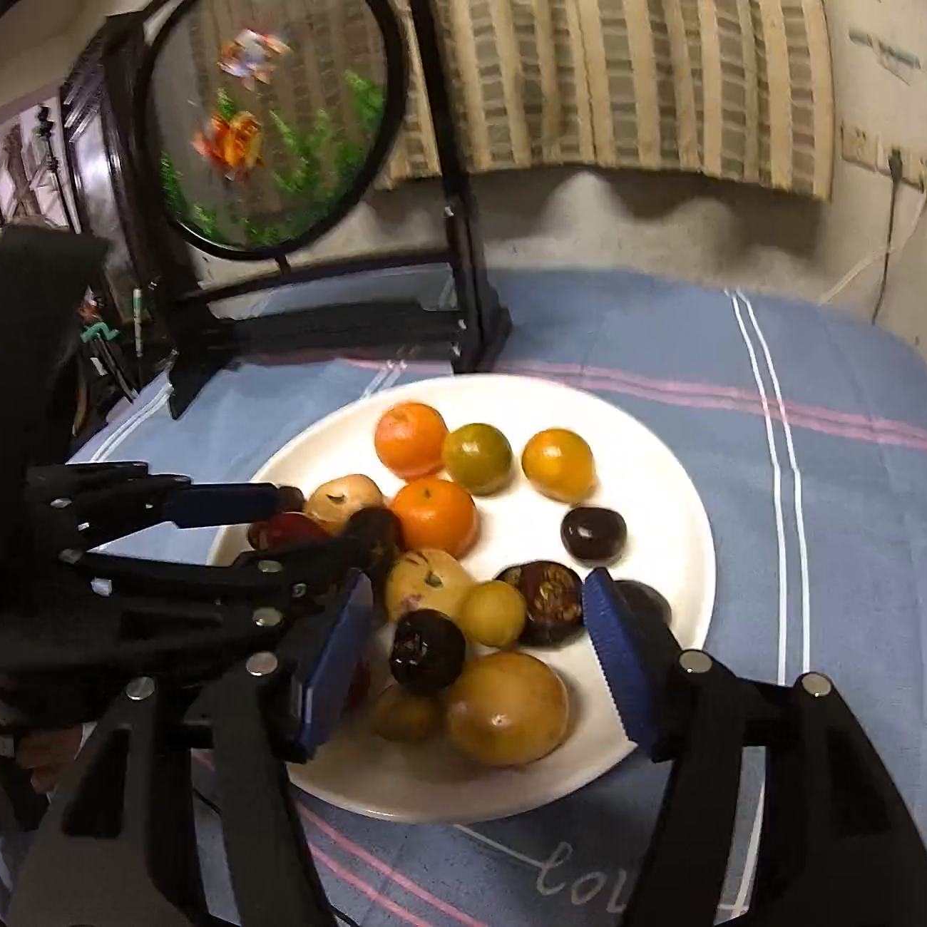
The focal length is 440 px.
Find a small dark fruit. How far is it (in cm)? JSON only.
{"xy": [427, 658], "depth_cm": 14.6}
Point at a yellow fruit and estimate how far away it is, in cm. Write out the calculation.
Pixel: (557, 461)
Edge pixels: (523, 451), (596, 476)
Size in the image = √((596 − 523)² + (476 − 451)²) = 77 px
True size ≈ 4.1 cm
Distance = focal length × true size / size in the image = 440 × 4.1 / 77 = 23.4 cm
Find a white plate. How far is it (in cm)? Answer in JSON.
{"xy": [364, 774], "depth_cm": 13.8}
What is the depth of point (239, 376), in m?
0.42
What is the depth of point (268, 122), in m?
0.23
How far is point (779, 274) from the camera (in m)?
0.69
